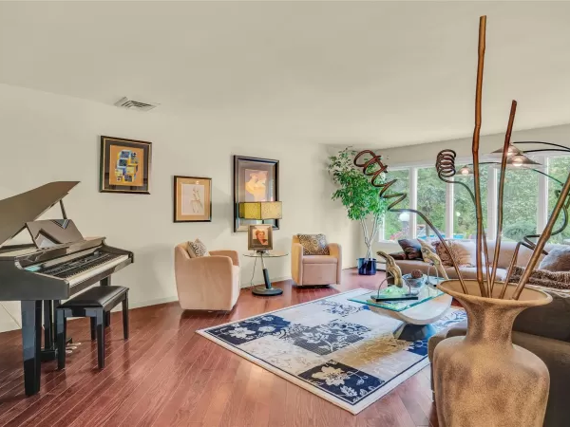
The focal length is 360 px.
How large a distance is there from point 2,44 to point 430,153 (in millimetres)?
6170

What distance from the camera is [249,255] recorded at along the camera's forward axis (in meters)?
4.98

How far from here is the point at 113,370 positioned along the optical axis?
269cm

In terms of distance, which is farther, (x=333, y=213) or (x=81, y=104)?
(x=333, y=213)

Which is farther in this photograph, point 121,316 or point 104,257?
point 121,316

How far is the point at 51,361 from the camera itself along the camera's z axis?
9.31ft

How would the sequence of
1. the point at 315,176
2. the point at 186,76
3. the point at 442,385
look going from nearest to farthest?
the point at 442,385, the point at 186,76, the point at 315,176

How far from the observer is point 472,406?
83cm

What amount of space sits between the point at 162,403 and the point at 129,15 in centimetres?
246

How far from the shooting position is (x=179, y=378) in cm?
259

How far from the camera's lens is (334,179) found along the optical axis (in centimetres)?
695

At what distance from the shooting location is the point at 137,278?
4.36 meters

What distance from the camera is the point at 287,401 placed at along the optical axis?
89.1 inches

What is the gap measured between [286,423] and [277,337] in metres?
1.32

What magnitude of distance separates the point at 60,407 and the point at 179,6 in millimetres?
2568

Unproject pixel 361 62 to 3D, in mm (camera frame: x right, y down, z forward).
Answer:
(627, -1244, 2915)

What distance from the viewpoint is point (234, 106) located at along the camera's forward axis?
417 cm

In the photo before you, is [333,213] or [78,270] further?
[333,213]

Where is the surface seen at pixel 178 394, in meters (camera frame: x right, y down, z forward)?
(-0.71, 1.21, 2.37)

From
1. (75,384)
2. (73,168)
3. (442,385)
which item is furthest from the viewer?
(73,168)

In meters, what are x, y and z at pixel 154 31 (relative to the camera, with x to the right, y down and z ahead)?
(-0.90, -1.25, 2.43)

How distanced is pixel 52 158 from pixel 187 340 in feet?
7.87

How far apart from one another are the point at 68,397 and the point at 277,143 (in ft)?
15.2
